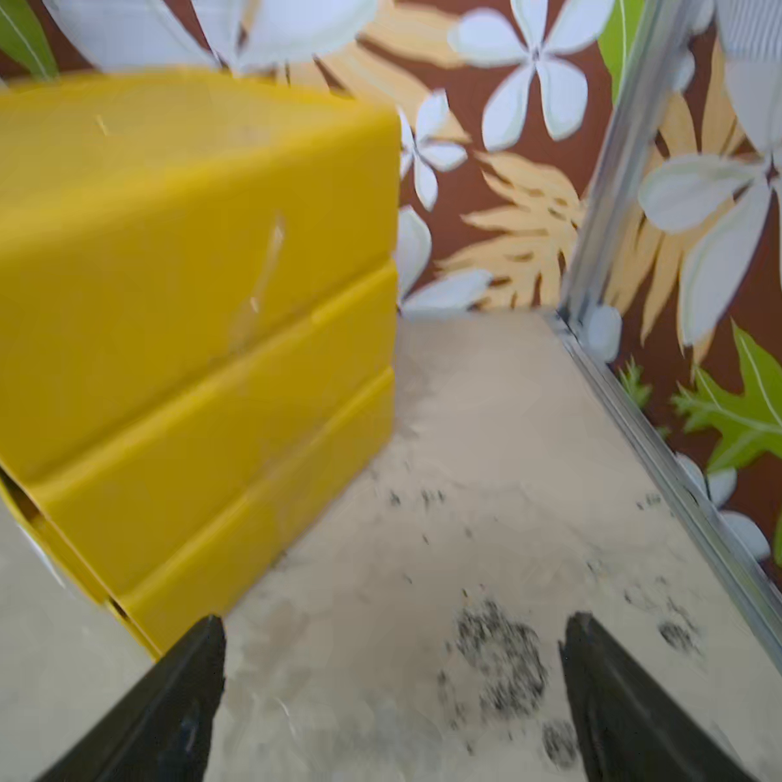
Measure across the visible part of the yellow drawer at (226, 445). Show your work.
Actual size: about 20.0 cm
Opposite edges: (70, 542), (393, 343)
Size in pixels = sqrt((393 - 70)^2 + (542 - 343)^2) = 379 px
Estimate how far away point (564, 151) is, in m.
0.453
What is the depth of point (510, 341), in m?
0.476
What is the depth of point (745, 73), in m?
0.331
